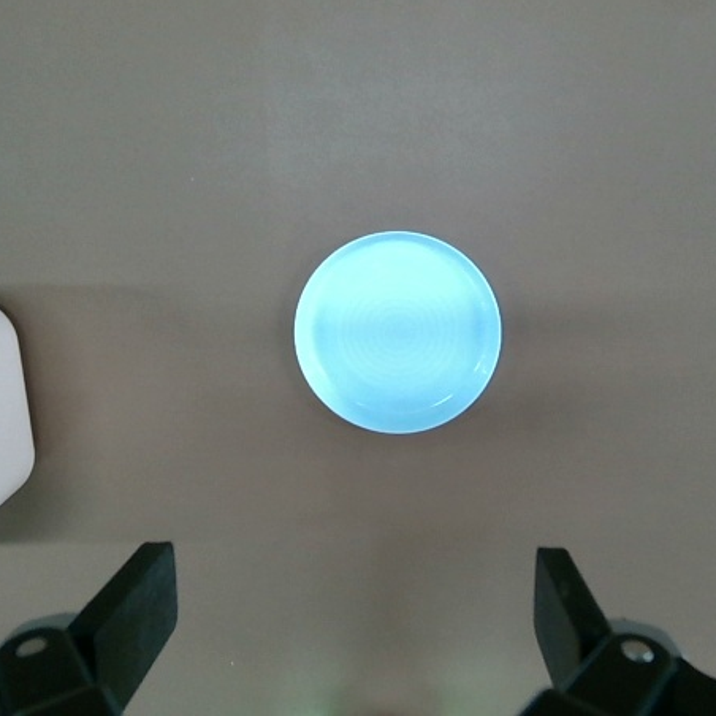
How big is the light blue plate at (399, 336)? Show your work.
True span ≈ 18.5 cm
Edges: (325, 260), (470, 404)
Span in the image = √((470 - 325)² + (404 - 260)²) = 204 px
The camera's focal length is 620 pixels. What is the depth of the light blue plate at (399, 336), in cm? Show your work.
Distance = focal length · true span / span in the image = 620 · 18.5 / 204 = 56.2 cm
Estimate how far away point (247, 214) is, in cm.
54.5
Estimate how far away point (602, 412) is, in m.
0.580
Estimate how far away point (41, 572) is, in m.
0.623
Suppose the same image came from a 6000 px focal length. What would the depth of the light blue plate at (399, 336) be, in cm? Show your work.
Distance = focal length · true span / span in the image = 6000 · 18.5 / 204 = 544.1 cm
